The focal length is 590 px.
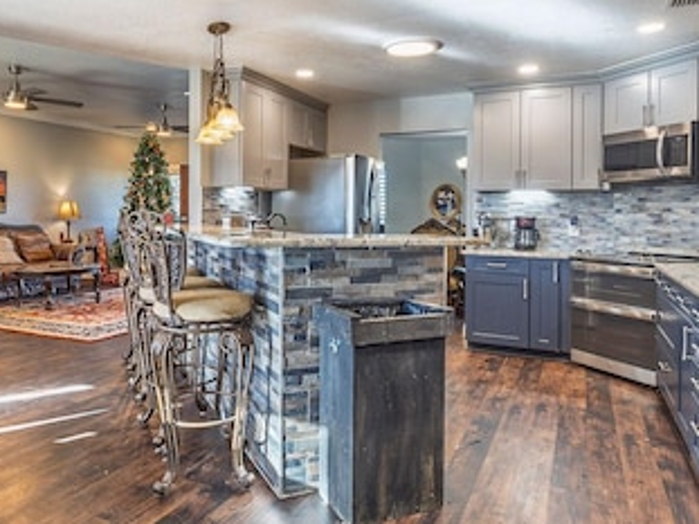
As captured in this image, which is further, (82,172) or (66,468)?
(82,172)

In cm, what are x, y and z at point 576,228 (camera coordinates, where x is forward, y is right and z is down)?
(545, 196, -33)

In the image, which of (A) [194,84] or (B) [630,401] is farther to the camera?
(A) [194,84]

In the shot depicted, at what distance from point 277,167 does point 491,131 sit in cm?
201

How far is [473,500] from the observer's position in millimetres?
2553

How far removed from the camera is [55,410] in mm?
3326

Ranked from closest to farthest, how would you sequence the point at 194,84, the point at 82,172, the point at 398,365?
1. the point at 398,365
2. the point at 194,84
3. the point at 82,172

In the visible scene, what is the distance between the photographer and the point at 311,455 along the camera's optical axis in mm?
2583

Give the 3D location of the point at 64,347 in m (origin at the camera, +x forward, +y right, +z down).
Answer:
(4.81, -2.39, 0.69)

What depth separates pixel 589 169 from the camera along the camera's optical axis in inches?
204

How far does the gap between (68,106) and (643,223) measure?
660 centimetres

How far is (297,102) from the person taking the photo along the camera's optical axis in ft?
19.3

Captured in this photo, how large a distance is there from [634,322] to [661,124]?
154 centimetres

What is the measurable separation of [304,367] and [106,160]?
8.35 meters

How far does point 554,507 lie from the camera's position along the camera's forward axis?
253 cm

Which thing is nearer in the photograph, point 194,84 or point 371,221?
point 194,84

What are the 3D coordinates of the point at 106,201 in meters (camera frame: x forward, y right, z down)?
(9.68, -4.16, -1.06)

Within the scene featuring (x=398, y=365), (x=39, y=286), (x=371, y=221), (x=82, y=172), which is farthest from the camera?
(x=82, y=172)

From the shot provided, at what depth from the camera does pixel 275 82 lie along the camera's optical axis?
211 inches

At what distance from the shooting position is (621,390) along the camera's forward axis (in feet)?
13.7

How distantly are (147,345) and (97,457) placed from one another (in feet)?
1.79

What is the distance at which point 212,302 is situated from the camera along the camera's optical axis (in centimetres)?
252

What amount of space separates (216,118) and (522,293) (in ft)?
9.10
